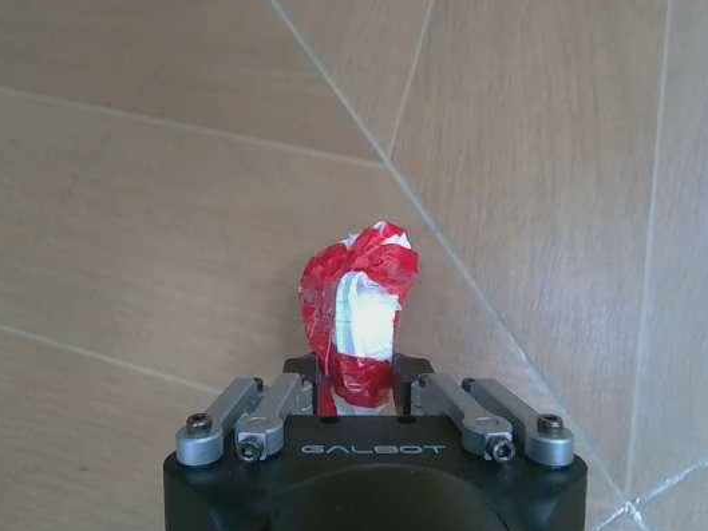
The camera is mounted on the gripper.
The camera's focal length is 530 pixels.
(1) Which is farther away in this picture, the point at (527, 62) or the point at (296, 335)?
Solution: point at (527, 62)
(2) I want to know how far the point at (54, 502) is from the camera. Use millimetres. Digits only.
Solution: 239
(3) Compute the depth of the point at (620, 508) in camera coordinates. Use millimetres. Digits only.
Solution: 232
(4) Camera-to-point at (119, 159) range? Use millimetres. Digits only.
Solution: 297
